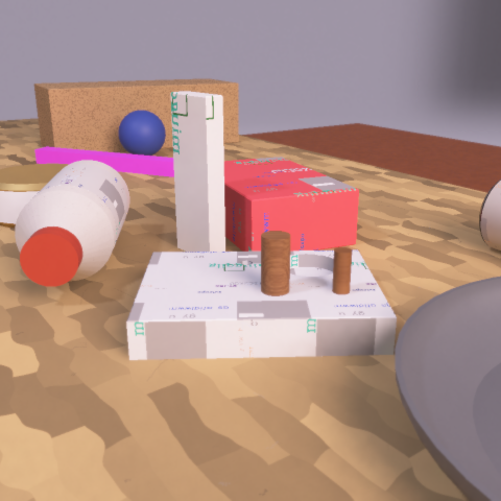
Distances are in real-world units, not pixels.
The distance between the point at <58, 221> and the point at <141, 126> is 15.5 inches.
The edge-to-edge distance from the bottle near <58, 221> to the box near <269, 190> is 2.4 inches.
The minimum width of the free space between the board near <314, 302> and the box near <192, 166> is 1.3 inches.
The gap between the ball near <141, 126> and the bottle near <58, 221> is 11.0 inches.
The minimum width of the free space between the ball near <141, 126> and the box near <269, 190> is 9.0 inches.
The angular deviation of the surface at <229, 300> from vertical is 90 deg.
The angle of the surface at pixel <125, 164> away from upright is 0 deg.
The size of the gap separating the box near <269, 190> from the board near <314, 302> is 1.5 inches.
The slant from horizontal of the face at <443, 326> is 45 deg.
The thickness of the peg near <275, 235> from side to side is 0.6 inches.
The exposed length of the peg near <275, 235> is 1.2 inches.
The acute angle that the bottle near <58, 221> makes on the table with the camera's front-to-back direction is 5 deg.
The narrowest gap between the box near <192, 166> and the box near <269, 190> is 0.6 inches.
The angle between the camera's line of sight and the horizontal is 20 deg.
